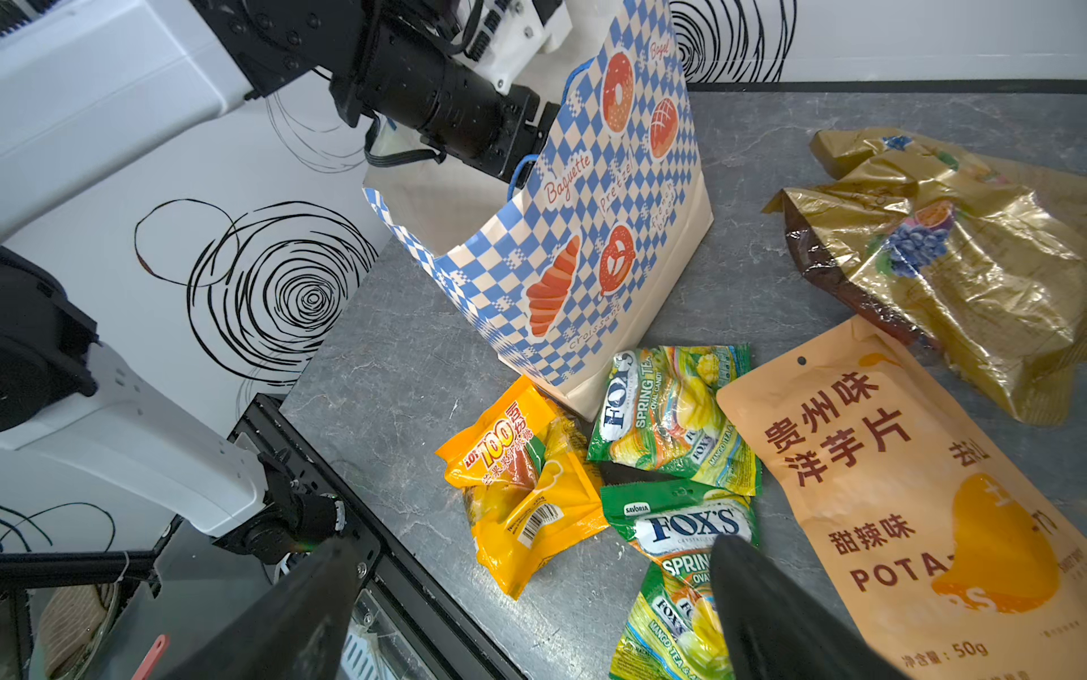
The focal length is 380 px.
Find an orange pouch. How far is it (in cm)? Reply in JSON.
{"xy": [522, 473], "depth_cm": 36.5}
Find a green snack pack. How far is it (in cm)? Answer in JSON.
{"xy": [662, 428], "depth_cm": 34.7}
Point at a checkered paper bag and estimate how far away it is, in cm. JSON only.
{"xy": [560, 277], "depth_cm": 26.4}
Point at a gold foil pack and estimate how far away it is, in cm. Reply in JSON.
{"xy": [930, 239], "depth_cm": 31.1}
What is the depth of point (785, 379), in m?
0.333
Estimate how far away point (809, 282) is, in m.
0.377
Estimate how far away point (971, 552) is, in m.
0.249
